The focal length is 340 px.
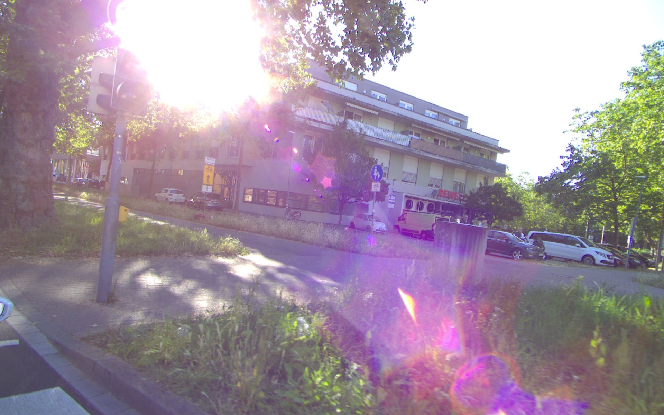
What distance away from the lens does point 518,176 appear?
181 feet

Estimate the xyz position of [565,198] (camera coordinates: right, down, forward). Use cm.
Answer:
(1957, -148, 2874)

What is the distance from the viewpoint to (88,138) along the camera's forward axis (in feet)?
151

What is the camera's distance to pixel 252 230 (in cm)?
1410

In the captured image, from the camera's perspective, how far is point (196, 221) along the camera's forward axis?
51.5ft

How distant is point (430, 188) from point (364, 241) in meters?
26.0

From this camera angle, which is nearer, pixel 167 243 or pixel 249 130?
pixel 167 243

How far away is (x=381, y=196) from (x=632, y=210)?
18482mm

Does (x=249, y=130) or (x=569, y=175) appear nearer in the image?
(x=249, y=130)

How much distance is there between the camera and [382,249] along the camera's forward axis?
12018mm

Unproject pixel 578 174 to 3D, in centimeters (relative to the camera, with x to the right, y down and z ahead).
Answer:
(2145, -357, 2987)

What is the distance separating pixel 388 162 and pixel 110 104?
32.1m

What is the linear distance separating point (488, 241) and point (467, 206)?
1293 inches

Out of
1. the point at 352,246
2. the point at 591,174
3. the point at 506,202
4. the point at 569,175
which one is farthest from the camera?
the point at 506,202

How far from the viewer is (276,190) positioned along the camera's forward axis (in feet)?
100

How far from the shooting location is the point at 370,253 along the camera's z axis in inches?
450

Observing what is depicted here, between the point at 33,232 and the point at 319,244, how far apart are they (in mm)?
7831

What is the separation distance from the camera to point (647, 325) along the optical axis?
13.0ft

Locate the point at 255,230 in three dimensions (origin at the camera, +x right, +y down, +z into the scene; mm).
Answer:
(-3218, 542, 14041)

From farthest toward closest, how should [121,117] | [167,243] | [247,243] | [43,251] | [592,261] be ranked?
[592,261] > [247,243] > [167,243] > [43,251] > [121,117]

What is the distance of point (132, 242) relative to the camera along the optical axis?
25.9 feet

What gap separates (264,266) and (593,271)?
18.0m
